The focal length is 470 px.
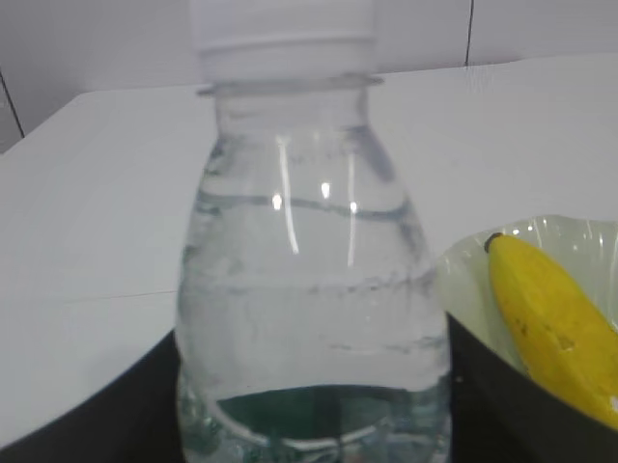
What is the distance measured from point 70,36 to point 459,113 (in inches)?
23.71

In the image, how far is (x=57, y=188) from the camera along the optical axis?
0.46 metres

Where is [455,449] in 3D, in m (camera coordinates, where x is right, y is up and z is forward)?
(0.027, -0.043, 0.087)

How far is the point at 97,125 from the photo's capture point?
62.4cm

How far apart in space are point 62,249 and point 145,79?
0.50m

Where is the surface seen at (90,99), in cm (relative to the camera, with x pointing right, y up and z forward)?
(-33.9, 17.9, 74.1)

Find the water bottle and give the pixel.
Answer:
(309, 290)

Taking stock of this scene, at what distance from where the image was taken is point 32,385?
24.6 centimetres

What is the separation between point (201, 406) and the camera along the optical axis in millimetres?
93

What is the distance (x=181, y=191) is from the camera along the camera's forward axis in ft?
1.43

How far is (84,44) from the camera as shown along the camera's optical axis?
2.485 feet

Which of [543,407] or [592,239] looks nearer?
[543,407]

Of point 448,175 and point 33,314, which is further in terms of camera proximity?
point 448,175

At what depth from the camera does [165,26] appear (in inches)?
29.32

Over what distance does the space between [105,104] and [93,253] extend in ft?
1.42

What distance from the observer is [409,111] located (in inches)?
23.47

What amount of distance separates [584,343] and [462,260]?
6.3 cm

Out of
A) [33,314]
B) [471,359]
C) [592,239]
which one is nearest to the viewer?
[471,359]
